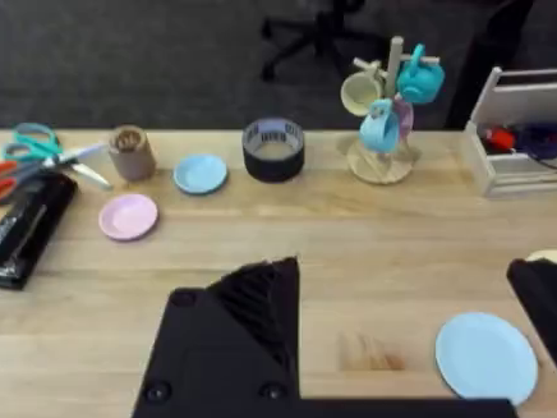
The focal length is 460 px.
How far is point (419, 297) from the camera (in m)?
0.594
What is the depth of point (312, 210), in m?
0.677
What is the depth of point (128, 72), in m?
2.232
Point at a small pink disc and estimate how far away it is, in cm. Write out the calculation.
Location: (128, 216)
Opposite edges: (99, 217), (156, 217)
Apparent span = 156 − 99 = 57 px
True span ≈ 8.0 cm
Distance from the camera = focal length × true span ÷ apparent span = 460 × 8.0 ÷ 57 = 64.6 cm
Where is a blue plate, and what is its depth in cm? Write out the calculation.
Location: (198, 177)
Opposite edges: (174, 174), (226, 174)
Apparent span = 226 − 174 = 52 px
True span ≈ 7.9 cm
Distance from the camera = focal length × true span ÷ apparent span = 460 × 7.9 ÷ 52 = 69.9 cm
